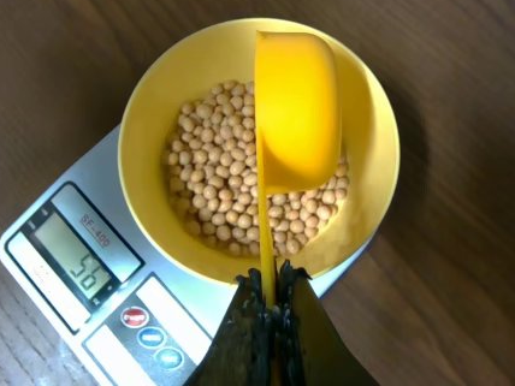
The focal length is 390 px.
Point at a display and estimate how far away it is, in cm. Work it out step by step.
Position in the image: (55, 236)
Opposite edges: (43, 222), (100, 288)
Apparent size = √((100 − 43)² + (288 − 222)²) = 87 px
Physical size ≈ 5.1 cm
Distance from the camera = focal length × physical size / apparent size = 390 × 5.1 / 87 = 22.9 cm
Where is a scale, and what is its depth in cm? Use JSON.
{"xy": [134, 312], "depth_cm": 21.1}
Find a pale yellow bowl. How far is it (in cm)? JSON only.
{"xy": [211, 57], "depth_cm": 19.1}
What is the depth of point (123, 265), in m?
0.215
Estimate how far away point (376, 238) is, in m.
0.238
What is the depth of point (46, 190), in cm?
24.6
